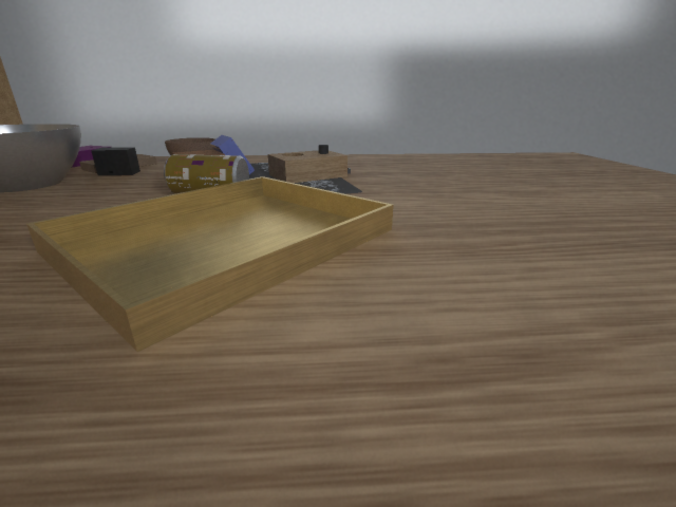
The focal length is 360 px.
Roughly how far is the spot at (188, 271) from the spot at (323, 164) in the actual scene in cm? 43.8
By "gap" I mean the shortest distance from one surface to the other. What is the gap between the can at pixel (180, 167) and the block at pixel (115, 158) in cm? 20.6
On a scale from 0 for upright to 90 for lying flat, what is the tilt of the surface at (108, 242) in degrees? 90
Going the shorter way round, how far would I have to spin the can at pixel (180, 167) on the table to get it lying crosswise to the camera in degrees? 7
